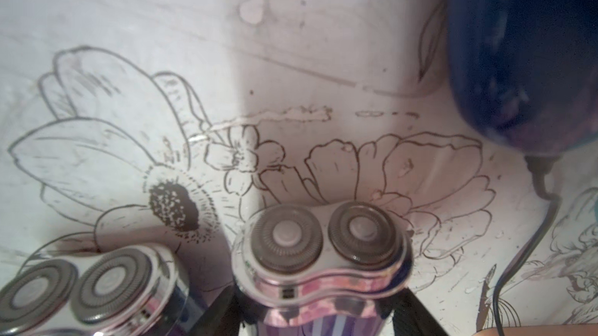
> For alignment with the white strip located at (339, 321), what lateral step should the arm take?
Around 0.006 m right.
